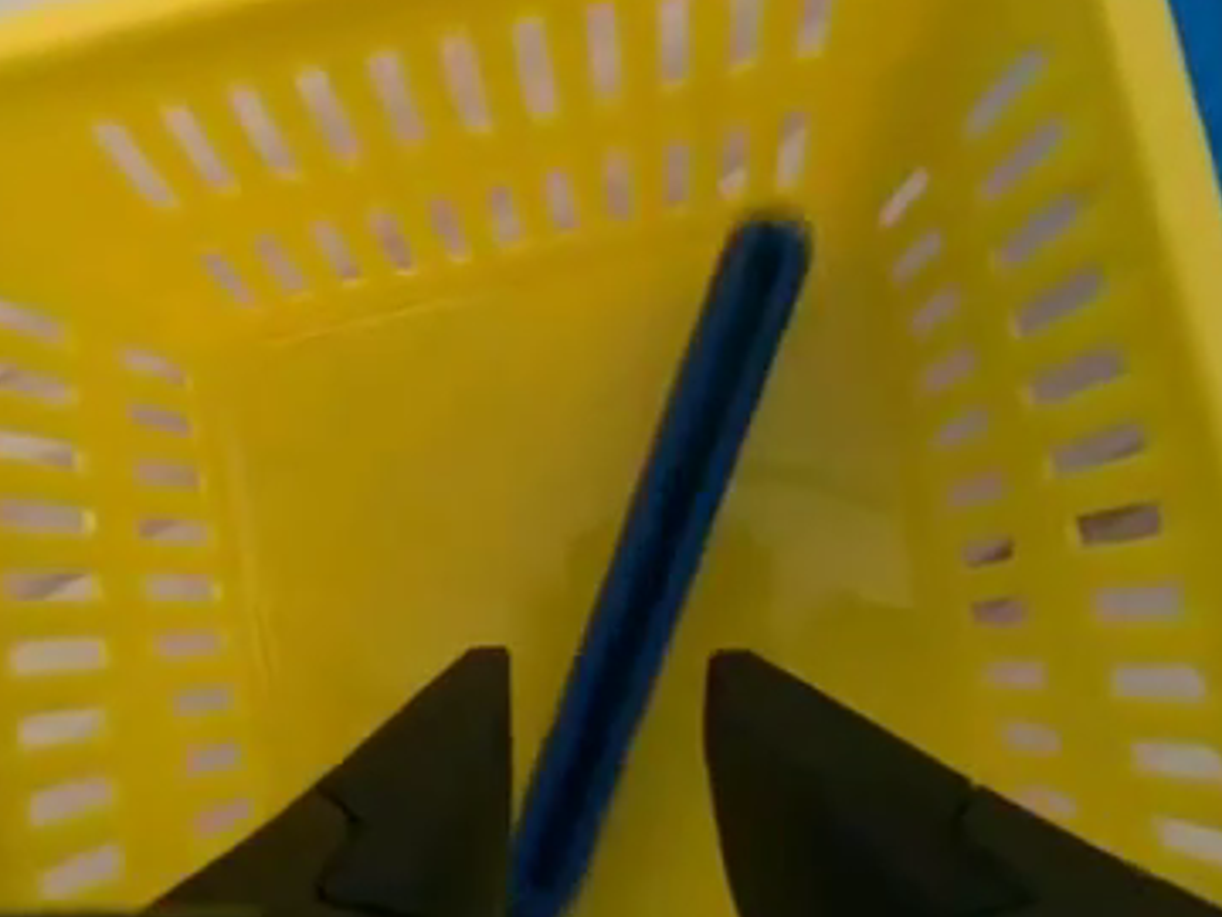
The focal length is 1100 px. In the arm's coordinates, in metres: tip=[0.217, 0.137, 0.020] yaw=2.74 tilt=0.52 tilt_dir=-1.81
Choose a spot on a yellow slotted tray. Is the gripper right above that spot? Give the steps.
Yellow slotted tray: pixel (66, 575)
Spot straight below the gripper: (617, 707)
Gap right in the picture ~ -0.059 m
Gap up in the picture ~ 0.014 m
Picture right, in the arm's axes = (cos(yaw), sin(yaw)) = (cos(2.74), sin(2.74)) = (-0.920, 0.391)
Picture up, in the arm's axes = (-sin(yaw), cos(yaw)) = (-0.391, -0.920)
Move = gap right * picture right + gap up * picture up = -0.059 * (-0.920, 0.391) + 0.014 * (-0.391, -0.920) = (0.049, -0.036) m
Target = tip + move = (0.217, 0.137) + (0.049, -0.036) = (0.266, 0.101) m
Length of the move = sqrt(0.049**2 + (-0.036)**2) = 0.061 m
Lined up (within 0.02 m)? 0.061 >= 0.02, so no
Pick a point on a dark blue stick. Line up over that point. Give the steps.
Dark blue stick: pixel (650, 575)
Spot straight below the gripper: (617, 707)
Gap right in the picture ~ 0.003 m
Gap up in the picture ~ 0.015 m
Picture right, in the arm's axes = (cos(yaw), sin(yaw)) = (cos(2.74), sin(2.74)) = (-0.920, 0.391)
Picture up, in the arm's axes = (-sin(yaw), cos(yaw)) = (-0.391, -0.920)
Move = gap right * picture right + gap up * picture up = 0.003 * (-0.920, 0.391) + 0.015 * (-0.391, -0.920) = (-0.009, -0.013) m
Target = tip + move = (0.217, 0.137) + (-0.009, -0.013) = (0.208, 0.124) m
Length of the move = sqrt((-0.009)**2 + (-0.013)**2) = 0.016 m
Lined up before the move (within 0.02 m)? 0.016 < 0.02, so yes
